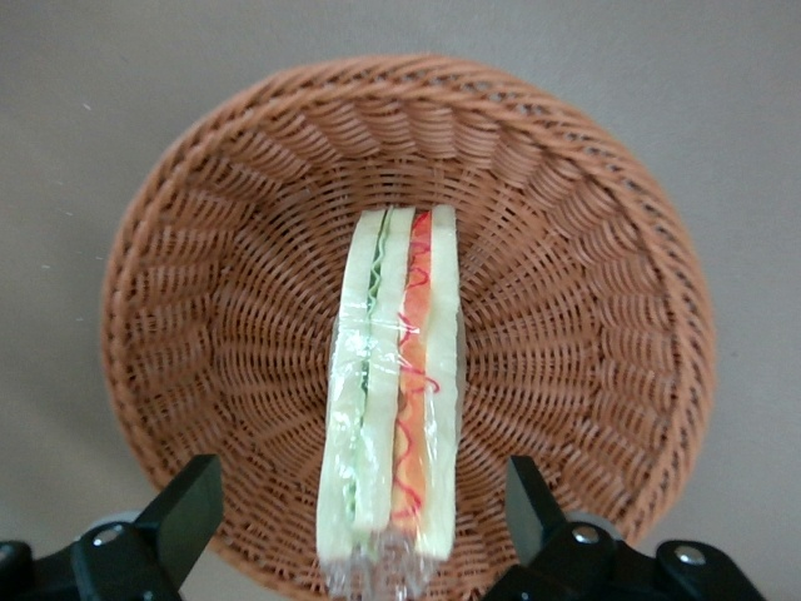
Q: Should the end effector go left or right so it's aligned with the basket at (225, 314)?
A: left
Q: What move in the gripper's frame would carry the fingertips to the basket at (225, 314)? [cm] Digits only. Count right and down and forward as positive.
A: -9, -3, 12
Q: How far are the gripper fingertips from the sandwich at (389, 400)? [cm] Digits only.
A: 3
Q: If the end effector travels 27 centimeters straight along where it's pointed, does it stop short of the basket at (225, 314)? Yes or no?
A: no
